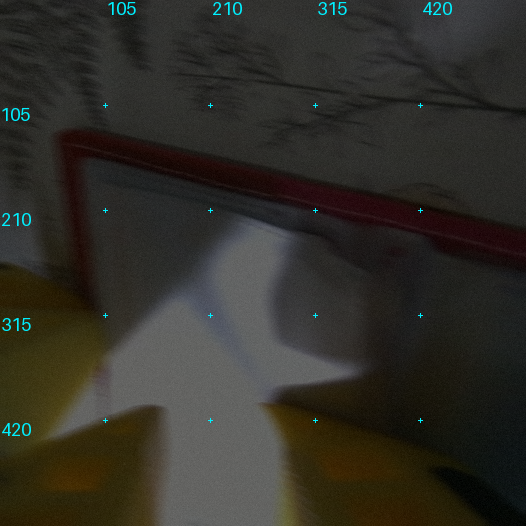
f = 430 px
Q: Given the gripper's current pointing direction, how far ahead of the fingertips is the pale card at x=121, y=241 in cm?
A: approx. 2.4 cm
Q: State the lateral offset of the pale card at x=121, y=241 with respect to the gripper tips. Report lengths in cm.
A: left by 2.2 cm
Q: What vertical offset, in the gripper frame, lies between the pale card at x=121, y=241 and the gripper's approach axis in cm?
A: up by 3.3 cm
